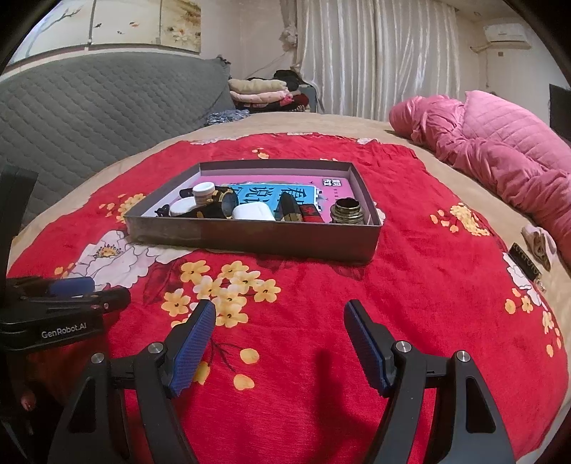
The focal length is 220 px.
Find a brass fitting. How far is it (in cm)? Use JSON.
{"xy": [346, 212], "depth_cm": 21.0}
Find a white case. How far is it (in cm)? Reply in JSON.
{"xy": [253, 212], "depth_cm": 23.6}
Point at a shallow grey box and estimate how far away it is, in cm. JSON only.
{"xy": [250, 237], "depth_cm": 21.4}
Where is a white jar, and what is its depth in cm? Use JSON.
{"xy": [203, 193], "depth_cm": 23.6}
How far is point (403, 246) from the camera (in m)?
0.220
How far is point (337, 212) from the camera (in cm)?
21.5
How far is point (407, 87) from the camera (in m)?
1.907
